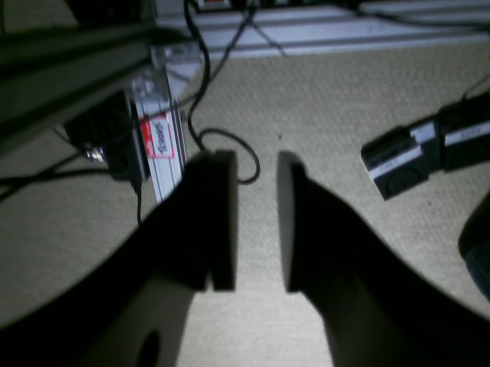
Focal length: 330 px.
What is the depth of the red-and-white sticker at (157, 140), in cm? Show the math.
Real span ≈ 6.8 cm
Edge pixels: (153, 119), (161, 158)
Span in pixels = √((161 - 153)² + (158 - 119)²) = 40 px
Distance = focal length · real span / span in pixels = 330 · 6.8 / 40 = 56.1 cm
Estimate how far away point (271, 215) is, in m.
0.724
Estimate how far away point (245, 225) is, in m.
0.738
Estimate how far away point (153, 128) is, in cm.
54.9
